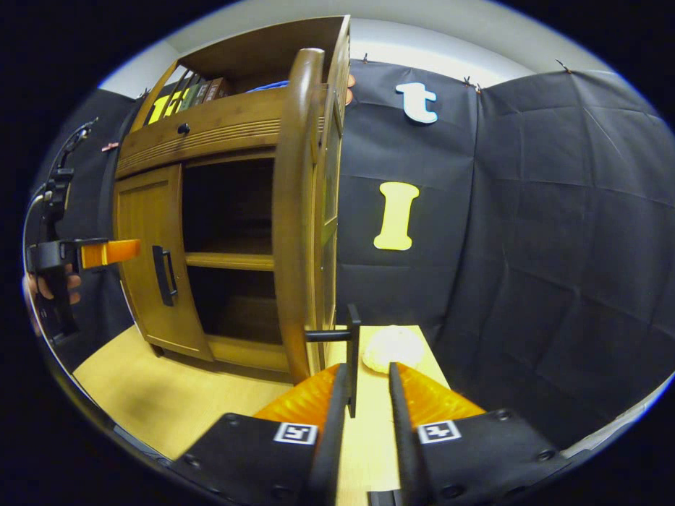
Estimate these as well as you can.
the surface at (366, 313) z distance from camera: 115.0 cm
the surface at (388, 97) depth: 82.9 cm
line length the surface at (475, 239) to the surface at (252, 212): 97.0 cm
